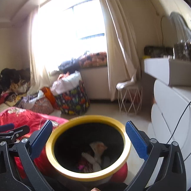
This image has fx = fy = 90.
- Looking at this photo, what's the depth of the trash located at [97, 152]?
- Approx. 35.2 centimeters.
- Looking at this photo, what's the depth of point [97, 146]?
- Approx. 35.7 centimeters.
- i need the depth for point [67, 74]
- Approx. 136.9 centimeters.
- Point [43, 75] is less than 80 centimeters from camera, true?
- Nope.
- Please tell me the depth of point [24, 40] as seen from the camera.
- Approx. 158.5 centimeters.
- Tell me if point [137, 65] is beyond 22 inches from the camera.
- Yep.
